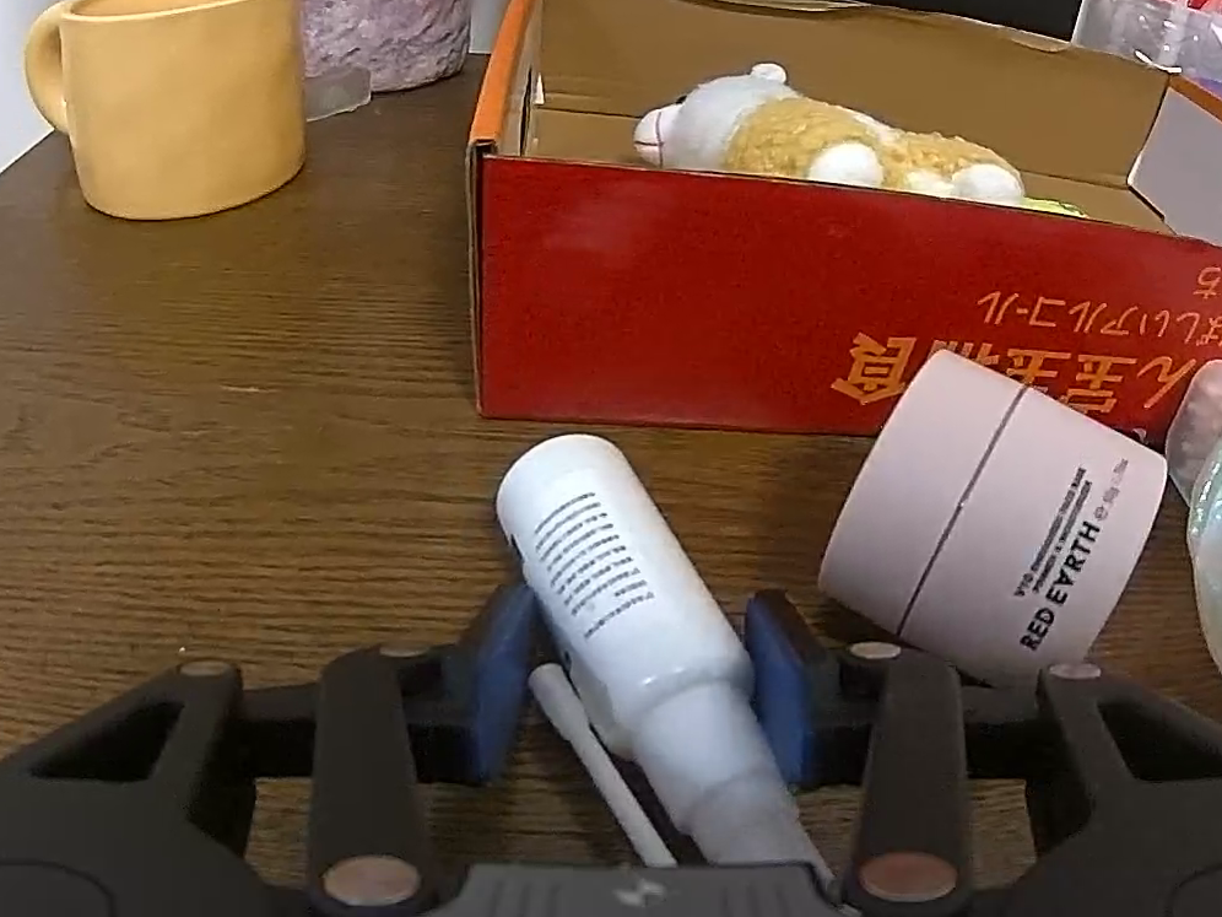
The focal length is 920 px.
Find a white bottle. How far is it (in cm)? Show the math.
Location: (661, 673)
Edge pixels: (587, 704), (735, 634)
Apparent size = √((735 - 587)² + (704 - 634)²) = 164 px
Real size ≈ 2.5 cm
Depth = focal length × real size / apparent size = 920 × 2.5 / 164 = 14.0 cm
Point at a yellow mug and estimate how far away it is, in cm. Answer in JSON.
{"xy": [171, 80], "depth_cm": 26.5}
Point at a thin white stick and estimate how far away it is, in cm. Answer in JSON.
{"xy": [552, 689], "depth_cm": 14.3}
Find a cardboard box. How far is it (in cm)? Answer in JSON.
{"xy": [648, 296], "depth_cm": 20.1}
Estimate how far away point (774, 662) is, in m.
0.118
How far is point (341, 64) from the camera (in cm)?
39.9
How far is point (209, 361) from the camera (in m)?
0.228
